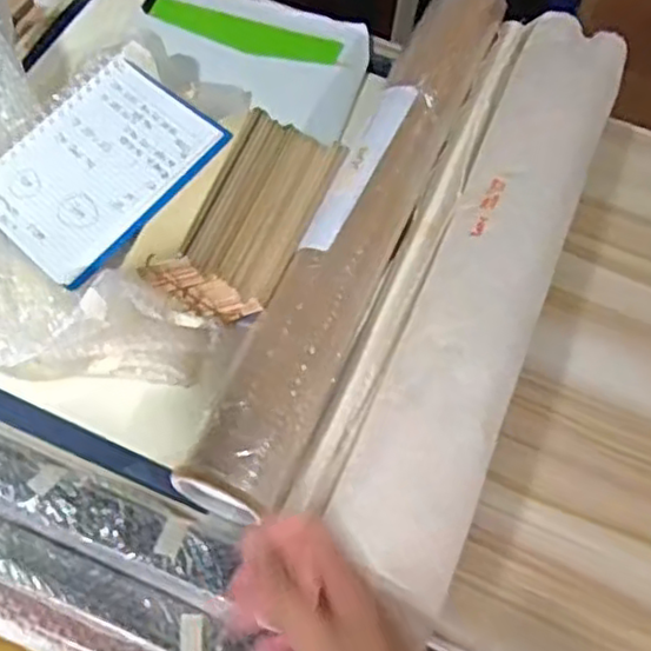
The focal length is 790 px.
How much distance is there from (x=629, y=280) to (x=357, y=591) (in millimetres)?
508

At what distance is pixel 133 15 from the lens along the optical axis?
36.86 inches

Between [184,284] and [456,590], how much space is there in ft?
1.124

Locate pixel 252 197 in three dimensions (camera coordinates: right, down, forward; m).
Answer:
(-0.069, -0.121, 0.745)

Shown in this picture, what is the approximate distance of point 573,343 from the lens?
73.9 cm

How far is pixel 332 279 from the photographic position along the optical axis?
69.1 cm

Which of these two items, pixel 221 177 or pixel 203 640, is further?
pixel 221 177

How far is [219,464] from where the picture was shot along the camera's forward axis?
23.24 inches

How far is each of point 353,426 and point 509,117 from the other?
37.0 cm

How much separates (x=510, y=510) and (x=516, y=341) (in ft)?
0.469

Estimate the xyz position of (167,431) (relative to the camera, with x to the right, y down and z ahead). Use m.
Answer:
(-0.137, 0.092, 0.688)

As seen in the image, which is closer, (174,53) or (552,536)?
(552,536)

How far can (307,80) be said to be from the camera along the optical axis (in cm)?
89.8

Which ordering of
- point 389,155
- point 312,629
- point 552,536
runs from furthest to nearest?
point 389,155, point 552,536, point 312,629

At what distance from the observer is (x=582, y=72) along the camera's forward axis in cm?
82.6

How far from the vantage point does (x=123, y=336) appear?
691mm

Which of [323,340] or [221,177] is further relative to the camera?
[221,177]

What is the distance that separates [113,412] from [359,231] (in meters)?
0.272

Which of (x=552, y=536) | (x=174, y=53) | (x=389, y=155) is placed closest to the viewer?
(x=552, y=536)

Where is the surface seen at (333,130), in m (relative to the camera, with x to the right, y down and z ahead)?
(0.009, -0.223, 0.901)

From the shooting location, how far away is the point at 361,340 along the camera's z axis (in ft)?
2.280

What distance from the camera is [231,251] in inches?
27.81

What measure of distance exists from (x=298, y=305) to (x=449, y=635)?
0.290m
